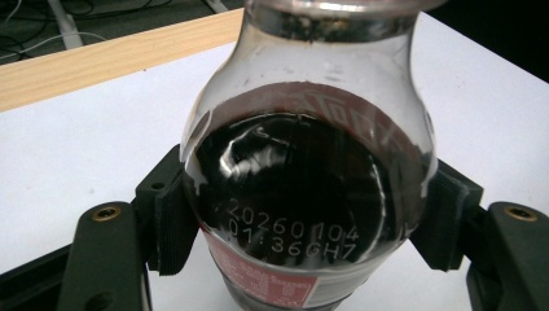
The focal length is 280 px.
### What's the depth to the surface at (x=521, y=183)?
Looks like 24.0 centimeters.

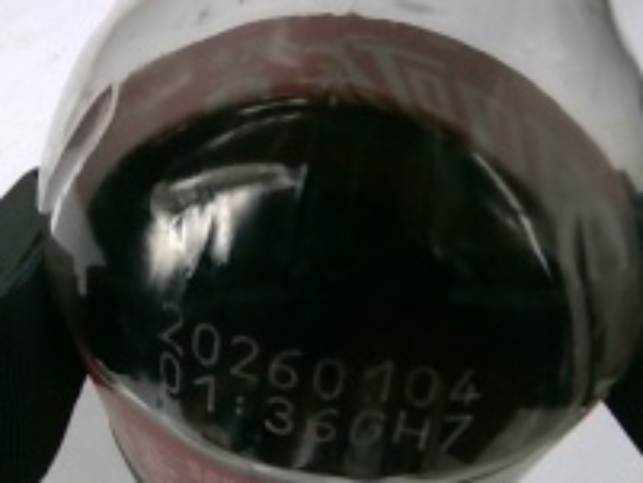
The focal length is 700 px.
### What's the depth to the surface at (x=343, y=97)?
Looks like 6.4 centimeters.

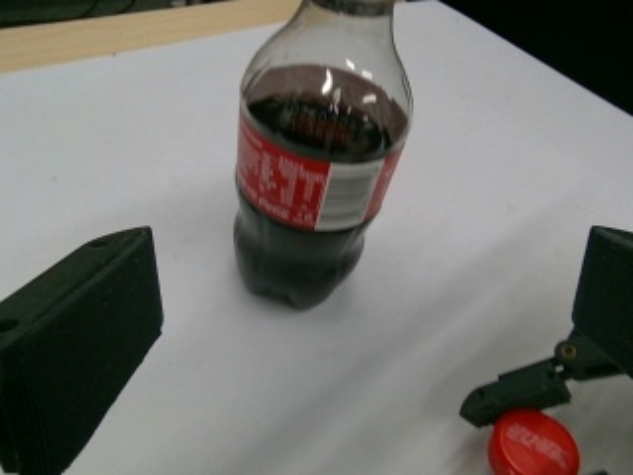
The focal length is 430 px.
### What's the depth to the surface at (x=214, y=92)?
Looks like 31.8 centimeters.

